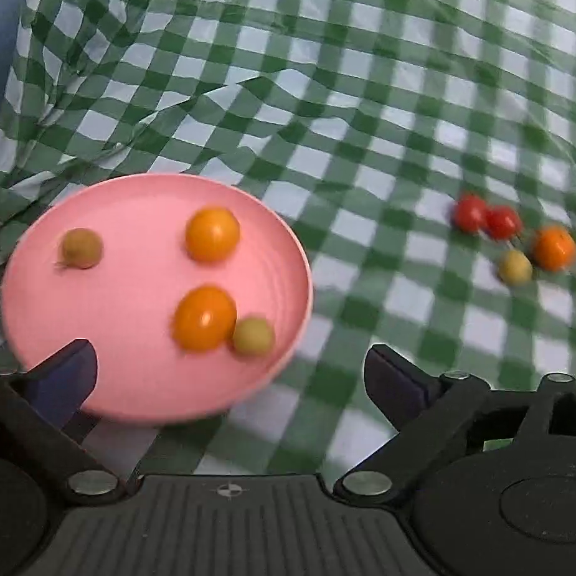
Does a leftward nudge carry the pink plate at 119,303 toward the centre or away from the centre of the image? away from the centre
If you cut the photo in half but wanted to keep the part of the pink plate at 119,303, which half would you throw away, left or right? right
